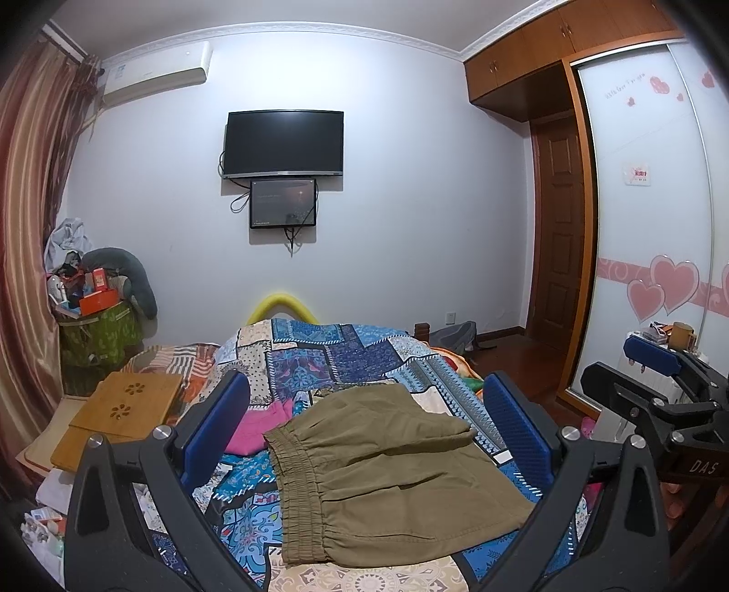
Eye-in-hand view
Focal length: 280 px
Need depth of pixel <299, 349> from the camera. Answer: 0.89 m
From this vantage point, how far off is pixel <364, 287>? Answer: 1.83 m
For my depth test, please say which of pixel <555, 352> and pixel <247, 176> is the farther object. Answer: pixel <555, 352>
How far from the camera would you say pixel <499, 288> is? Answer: 2.22 m
